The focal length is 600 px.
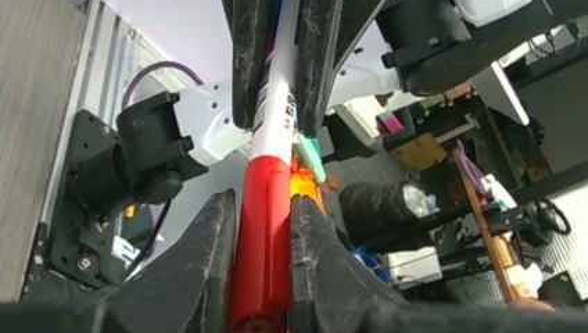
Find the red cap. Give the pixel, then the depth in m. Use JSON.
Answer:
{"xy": [262, 257], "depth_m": 0.121}

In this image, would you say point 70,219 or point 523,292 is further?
point 523,292

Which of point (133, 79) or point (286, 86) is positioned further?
point (133, 79)

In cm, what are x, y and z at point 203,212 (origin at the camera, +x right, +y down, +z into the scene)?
(-1.9, 1.0, 12.5)

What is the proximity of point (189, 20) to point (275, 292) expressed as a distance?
766mm

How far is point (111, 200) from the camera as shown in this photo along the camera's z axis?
0.579m

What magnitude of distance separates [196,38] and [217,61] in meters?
0.052

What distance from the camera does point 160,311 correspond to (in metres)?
0.075

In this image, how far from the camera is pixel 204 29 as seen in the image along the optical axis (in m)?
0.846

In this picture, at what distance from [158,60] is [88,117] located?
0.741 feet

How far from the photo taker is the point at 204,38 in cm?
85.8

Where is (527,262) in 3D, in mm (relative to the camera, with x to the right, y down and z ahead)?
(1227, 504, 3250)

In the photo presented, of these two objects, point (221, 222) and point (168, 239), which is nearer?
point (221, 222)

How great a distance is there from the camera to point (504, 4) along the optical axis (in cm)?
45.5

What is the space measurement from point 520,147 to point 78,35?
14.508 ft

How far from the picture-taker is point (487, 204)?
3.166 m

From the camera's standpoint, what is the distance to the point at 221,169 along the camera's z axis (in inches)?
34.99

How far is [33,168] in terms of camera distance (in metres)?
0.566
